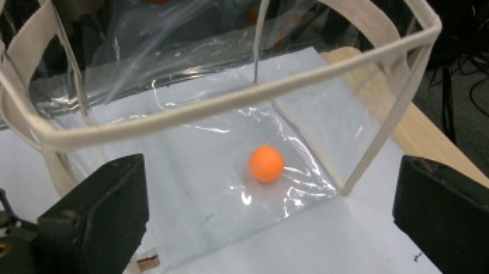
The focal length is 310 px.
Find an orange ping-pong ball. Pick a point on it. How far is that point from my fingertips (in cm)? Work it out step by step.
Where the fingertips would meet: at (269, 169), depth ≈ 11.2 cm
Orange ping-pong ball: at (264, 165), depth ≈ 34.1 cm
Ahead = object depth − fingertip depth = 34.1 − 11.2 = 22.9 cm
Right of the fingertips ≈ 1.3 cm
Down from the fingertips ≈ 0.9 cm
Distance = √(ahead² + right² + down²) = √(22.9² + 1.3² + 0.9²) = 23.0 cm
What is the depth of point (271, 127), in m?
0.403
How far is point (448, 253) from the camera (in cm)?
7.4
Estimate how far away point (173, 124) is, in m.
0.134
